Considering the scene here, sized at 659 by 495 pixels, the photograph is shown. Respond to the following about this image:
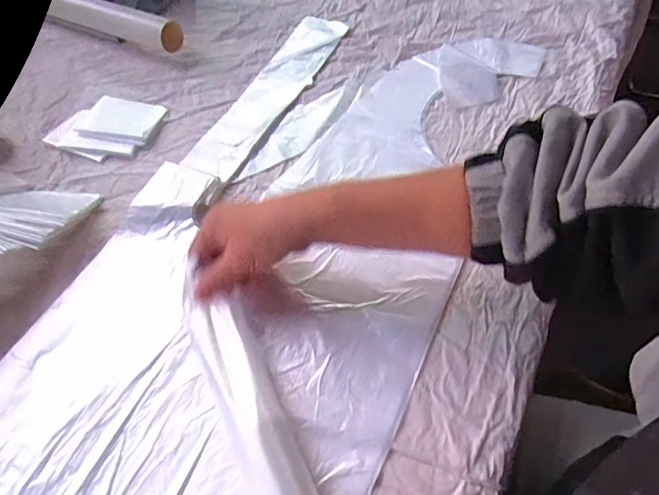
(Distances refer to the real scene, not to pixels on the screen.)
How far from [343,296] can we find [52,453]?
246 millimetres

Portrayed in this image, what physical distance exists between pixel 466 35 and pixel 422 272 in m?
0.36

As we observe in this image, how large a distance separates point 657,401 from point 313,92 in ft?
1.48

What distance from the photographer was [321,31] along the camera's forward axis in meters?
0.62

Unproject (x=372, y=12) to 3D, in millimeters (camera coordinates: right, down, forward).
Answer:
(59, -323, 638)

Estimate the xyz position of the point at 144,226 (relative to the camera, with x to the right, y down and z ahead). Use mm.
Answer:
(-178, -21, 447)

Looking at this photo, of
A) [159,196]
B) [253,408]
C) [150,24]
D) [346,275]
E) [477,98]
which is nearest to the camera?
[253,408]

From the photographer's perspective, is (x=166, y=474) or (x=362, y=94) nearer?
(x=166, y=474)

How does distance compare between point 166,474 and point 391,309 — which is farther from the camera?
point 391,309

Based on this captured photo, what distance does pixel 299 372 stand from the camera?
364 millimetres

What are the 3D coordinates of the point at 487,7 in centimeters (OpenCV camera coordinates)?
(21.1, -32.1, 62.1)

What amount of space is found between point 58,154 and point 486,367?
1.622 ft

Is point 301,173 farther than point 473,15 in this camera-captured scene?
No

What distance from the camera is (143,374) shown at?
1.219ft

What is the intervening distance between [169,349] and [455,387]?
0.751 ft

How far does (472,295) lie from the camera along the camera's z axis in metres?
0.39

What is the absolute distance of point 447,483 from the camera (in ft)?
1.04

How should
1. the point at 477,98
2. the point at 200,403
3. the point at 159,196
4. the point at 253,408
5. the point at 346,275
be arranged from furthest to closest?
the point at 477,98
the point at 159,196
the point at 346,275
the point at 200,403
the point at 253,408

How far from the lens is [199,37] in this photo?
631 mm

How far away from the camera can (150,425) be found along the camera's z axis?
1.139 feet

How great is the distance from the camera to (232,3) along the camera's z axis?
0.68 m

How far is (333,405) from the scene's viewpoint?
13.69 inches

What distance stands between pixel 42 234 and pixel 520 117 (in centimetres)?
48.4
